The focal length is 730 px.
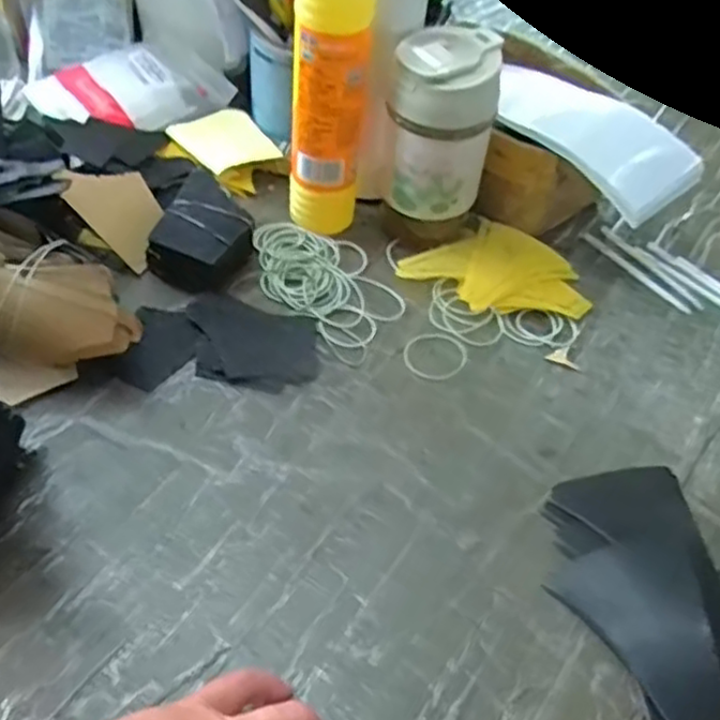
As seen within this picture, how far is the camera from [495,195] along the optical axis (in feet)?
2.008

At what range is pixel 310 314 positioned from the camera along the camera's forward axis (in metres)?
0.548

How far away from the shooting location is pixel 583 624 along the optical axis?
410mm

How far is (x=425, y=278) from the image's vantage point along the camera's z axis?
576mm

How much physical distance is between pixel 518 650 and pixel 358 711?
9.3 centimetres

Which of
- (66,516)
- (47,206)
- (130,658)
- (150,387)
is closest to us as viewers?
(130,658)

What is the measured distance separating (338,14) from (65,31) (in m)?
0.344

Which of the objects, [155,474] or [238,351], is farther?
[238,351]

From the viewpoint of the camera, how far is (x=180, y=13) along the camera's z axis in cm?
64.7

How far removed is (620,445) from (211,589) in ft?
0.916

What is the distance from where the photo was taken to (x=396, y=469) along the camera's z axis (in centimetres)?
46.7

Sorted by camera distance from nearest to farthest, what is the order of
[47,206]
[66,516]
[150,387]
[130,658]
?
1. [130,658]
2. [66,516]
3. [150,387]
4. [47,206]

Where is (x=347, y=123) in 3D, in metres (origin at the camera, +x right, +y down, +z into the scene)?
(-0.009, -0.173, 0.536)

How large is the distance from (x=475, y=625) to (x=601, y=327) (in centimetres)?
26.1

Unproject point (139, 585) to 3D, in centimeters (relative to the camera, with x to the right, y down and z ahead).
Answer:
(-12.2, 12.5, 40.6)

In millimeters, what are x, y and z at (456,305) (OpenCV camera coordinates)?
(74, -42, 562)

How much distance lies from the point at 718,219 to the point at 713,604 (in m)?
0.386

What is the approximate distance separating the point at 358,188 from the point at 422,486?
0.872ft

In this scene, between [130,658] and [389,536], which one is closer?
[130,658]

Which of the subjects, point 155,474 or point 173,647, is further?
point 155,474

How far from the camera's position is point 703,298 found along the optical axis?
0.589m

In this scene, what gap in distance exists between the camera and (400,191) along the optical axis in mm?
564

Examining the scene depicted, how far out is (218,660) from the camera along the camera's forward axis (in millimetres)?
384
